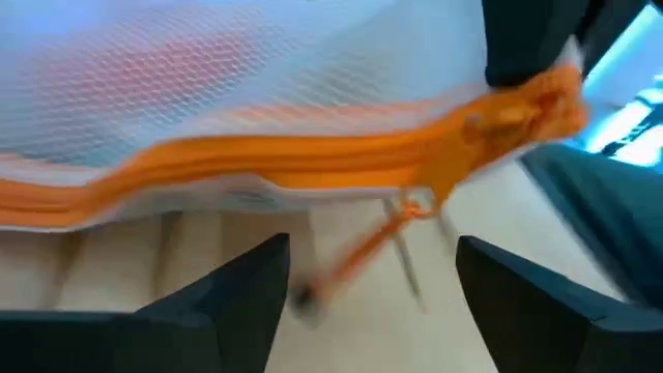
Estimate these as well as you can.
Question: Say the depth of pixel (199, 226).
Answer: 15.8 cm.

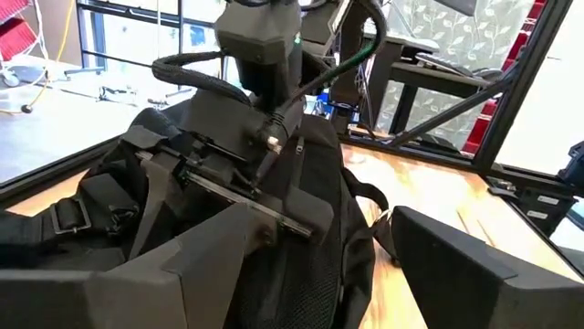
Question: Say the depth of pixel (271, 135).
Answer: 20.7 cm.

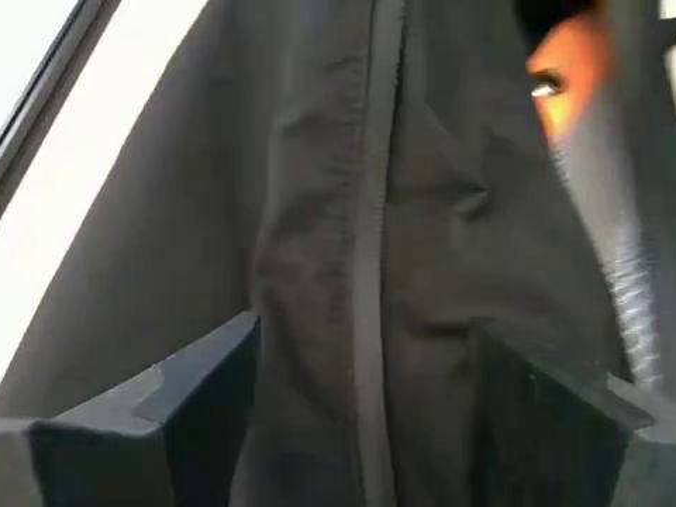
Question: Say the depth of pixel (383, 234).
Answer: 14.4 cm.

